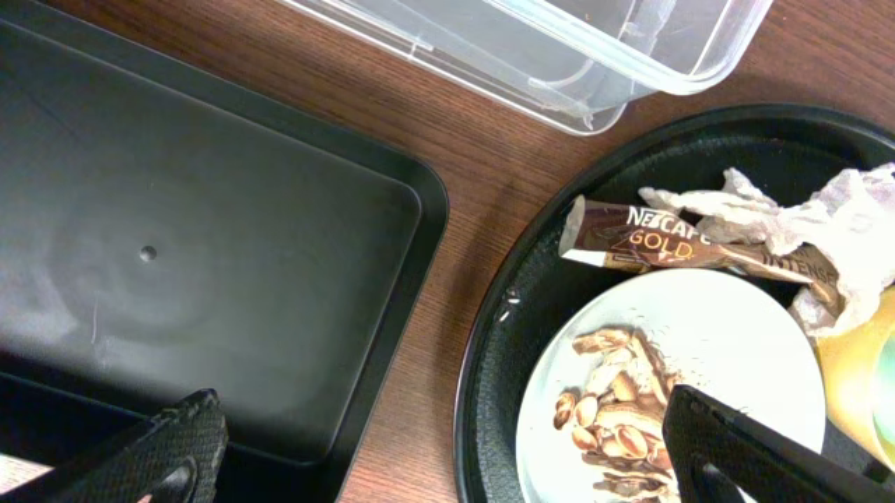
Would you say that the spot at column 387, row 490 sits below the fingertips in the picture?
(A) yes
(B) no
(A) yes
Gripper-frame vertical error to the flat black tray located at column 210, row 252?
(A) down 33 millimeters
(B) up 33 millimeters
(A) down 33 millimeters
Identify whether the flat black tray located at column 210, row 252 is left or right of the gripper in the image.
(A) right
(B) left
(B) left
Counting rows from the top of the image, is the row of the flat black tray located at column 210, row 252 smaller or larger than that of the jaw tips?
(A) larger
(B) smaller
(B) smaller
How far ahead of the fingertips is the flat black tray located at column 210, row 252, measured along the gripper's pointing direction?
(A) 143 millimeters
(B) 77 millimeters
(A) 143 millimeters
